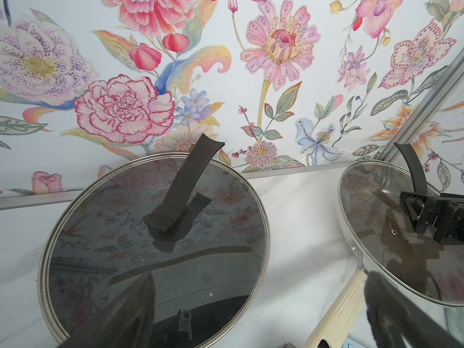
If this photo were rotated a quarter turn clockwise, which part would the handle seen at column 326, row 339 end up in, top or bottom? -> bottom
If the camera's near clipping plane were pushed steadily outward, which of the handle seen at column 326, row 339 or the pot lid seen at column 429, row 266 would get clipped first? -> the handle
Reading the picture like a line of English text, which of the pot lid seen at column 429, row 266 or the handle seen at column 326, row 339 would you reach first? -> the handle
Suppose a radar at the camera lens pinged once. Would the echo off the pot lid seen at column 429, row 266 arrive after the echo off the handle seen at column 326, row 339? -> yes
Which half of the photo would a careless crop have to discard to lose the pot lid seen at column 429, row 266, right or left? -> right
